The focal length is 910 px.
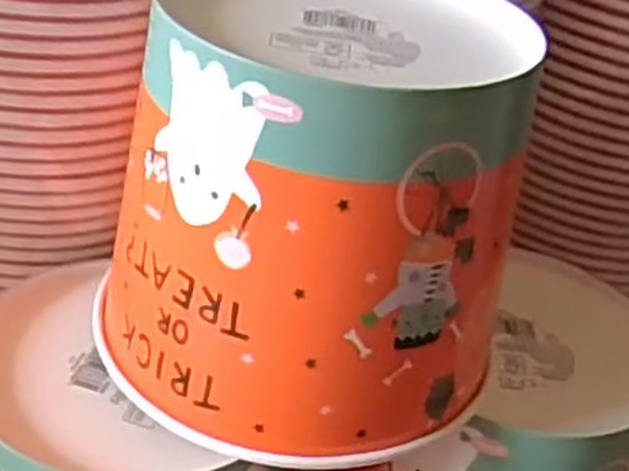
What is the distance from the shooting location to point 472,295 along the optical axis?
319mm

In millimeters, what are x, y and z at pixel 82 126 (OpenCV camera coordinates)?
(-95, -44, 373)

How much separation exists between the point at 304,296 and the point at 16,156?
0.536 ft

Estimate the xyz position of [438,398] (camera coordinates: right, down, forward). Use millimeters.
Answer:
(44, 59, 328)

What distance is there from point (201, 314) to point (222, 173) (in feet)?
0.166

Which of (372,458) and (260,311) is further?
(372,458)

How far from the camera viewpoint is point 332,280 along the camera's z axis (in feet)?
0.933

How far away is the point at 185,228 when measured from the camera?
0.294 metres

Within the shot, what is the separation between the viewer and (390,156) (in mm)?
288

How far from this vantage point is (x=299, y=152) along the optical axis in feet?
0.899

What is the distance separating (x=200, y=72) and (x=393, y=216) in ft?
0.235

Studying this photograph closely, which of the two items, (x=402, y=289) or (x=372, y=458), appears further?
(x=372, y=458)

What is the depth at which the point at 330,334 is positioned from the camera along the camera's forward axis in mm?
293

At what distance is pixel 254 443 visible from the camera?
31.2cm

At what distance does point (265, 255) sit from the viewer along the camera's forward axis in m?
0.281

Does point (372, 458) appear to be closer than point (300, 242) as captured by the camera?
No

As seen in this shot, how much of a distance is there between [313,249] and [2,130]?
0.548ft

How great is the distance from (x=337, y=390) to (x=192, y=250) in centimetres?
6.7

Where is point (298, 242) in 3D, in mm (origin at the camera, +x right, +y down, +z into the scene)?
(-5, 2, 278)

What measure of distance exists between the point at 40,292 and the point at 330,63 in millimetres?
170

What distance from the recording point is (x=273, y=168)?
271mm
